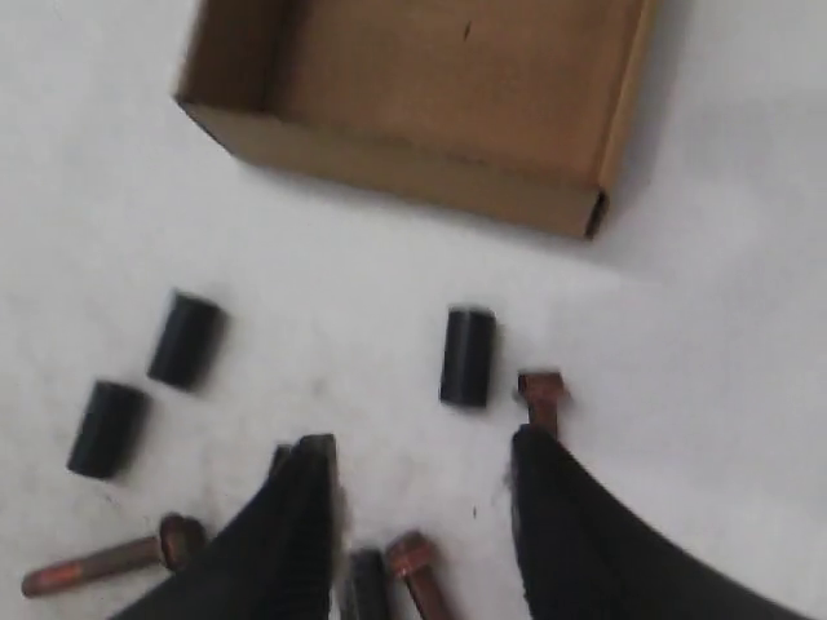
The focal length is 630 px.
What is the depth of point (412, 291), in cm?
22.5
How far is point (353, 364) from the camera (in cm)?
22.5
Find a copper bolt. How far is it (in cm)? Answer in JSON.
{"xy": [178, 539], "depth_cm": 21.4}
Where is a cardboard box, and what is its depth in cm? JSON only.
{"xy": [481, 106], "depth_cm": 23.3}
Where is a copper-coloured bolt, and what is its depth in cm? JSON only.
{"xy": [540, 388], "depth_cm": 20.9}
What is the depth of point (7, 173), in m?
0.24
